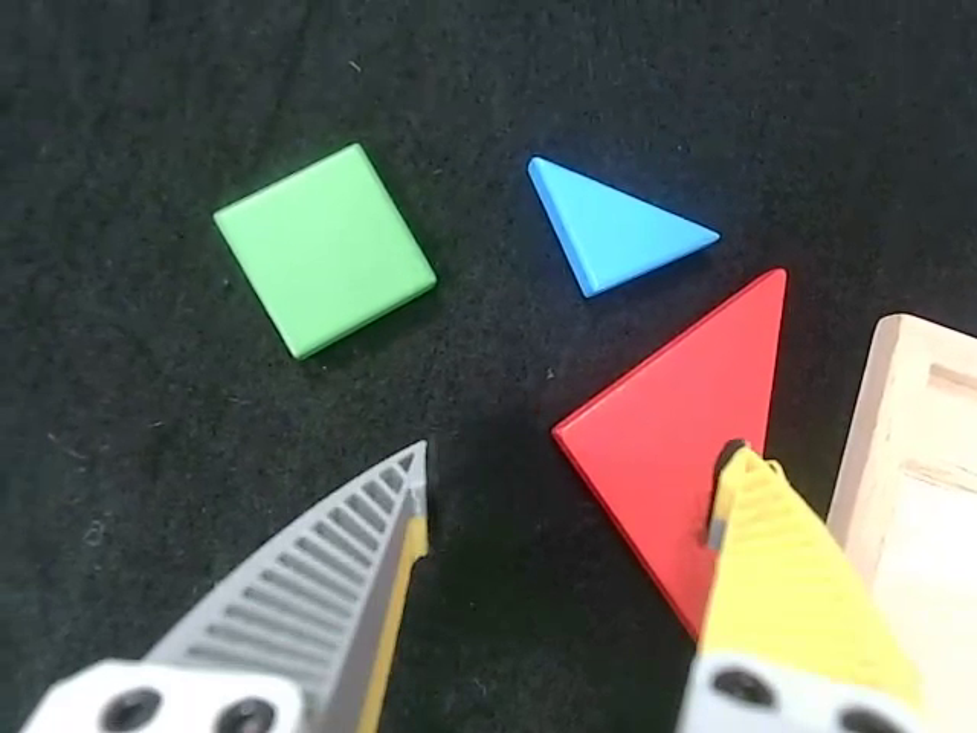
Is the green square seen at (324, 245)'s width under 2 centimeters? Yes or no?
No
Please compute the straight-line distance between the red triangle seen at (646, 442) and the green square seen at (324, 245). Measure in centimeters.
Around 8.2 centimeters
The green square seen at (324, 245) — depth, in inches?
Around 5.9 inches
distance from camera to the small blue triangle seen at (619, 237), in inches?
Around 6.2 inches
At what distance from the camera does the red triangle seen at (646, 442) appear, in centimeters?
Around 15.4 centimeters
